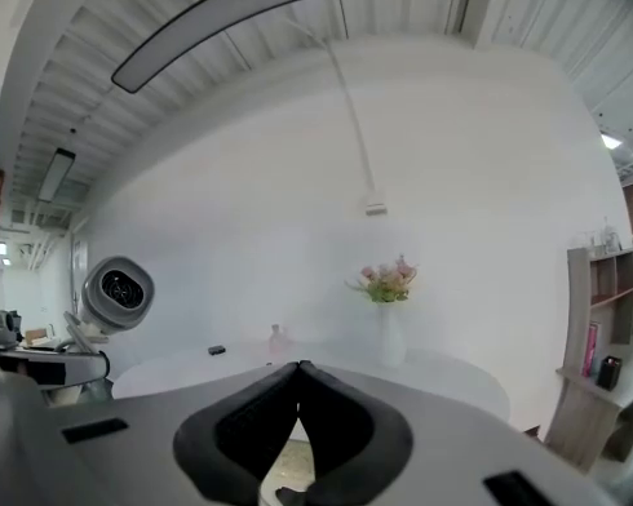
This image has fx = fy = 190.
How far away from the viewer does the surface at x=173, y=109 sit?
That's 1219 mm.

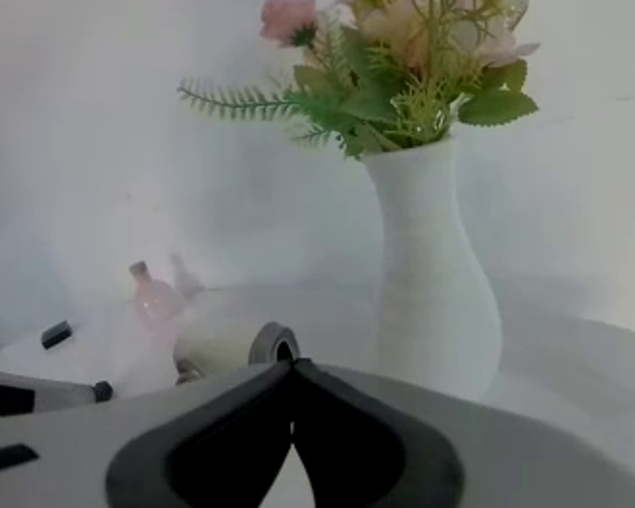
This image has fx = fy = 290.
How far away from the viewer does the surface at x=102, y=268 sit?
That's 587 mm.

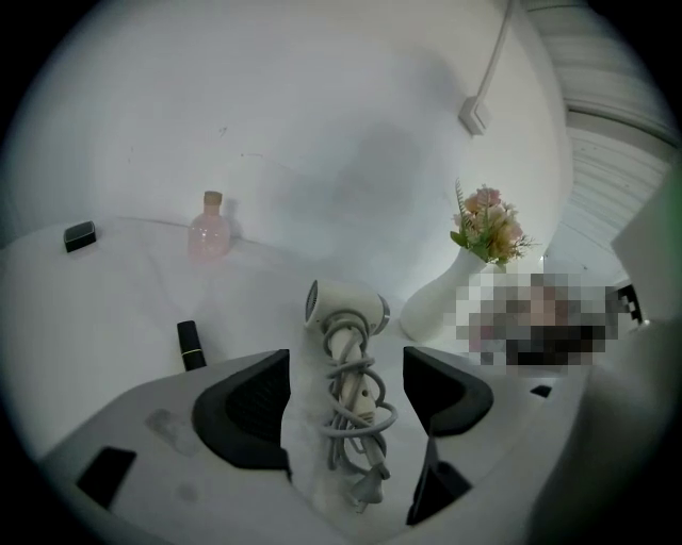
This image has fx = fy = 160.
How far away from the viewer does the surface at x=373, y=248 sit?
That's 441 mm.

